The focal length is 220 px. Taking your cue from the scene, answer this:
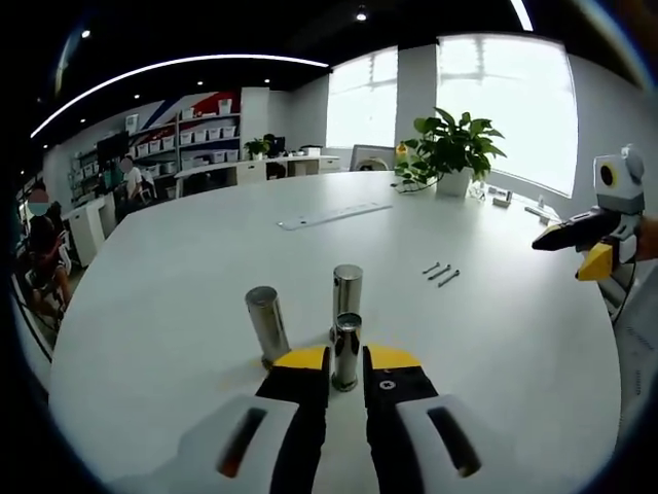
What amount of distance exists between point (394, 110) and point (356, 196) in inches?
115.65

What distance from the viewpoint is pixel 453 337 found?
0.548ft

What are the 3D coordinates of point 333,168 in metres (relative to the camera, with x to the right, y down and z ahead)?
(-0.128, -1.294, 3.237)

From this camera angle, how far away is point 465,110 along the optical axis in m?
1.865

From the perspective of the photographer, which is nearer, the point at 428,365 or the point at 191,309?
the point at 428,365

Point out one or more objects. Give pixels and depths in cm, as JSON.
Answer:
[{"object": "short pin", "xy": [345, 351], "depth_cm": 10.9}]

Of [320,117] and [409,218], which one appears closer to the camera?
[409,218]

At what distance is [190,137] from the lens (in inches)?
132.18

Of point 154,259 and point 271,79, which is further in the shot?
point 271,79

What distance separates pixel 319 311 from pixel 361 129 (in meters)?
3.804

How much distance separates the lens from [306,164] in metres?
3.313

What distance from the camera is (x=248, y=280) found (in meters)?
0.235

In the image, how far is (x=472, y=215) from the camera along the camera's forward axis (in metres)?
0.544

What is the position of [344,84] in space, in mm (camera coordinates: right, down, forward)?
(59, -3156, 3260)

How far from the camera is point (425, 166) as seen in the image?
70.2 centimetres

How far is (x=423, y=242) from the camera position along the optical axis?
350 mm

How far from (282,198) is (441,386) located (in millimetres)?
578

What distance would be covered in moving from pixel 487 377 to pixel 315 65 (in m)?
5.163
